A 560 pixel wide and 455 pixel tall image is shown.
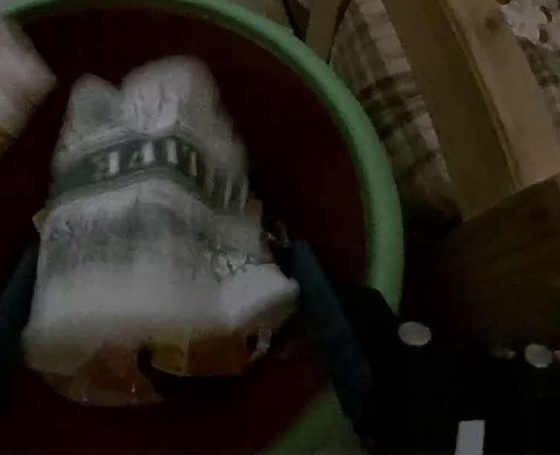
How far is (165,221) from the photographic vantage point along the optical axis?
9.6 cm

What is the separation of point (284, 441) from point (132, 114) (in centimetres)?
11.5

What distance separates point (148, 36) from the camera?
8.21 inches

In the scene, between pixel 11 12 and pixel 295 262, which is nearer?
pixel 295 262

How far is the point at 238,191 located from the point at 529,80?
0.324ft

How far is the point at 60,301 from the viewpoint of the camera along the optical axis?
8.7cm

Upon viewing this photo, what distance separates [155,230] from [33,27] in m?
0.16

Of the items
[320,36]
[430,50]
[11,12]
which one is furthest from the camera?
[320,36]

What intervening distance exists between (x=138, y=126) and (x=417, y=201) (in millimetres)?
159

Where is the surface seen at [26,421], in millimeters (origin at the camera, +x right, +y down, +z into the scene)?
(-116, 104, 189)

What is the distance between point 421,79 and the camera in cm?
16.6

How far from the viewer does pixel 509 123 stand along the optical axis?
4.87 inches

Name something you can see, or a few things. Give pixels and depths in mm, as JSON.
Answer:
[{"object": "bin", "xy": [384, 195], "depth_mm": 161}, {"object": "crumpled wrapper", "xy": [158, 195], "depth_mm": 97}]

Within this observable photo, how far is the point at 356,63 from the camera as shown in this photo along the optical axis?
25.5cm

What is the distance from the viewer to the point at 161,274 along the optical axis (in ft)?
0.30

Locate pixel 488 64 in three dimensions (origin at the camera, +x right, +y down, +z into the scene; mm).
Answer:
(68, -46, 127)

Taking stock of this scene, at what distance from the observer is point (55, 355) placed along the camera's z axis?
0.290 ft

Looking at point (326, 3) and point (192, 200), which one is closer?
point (192, 200)
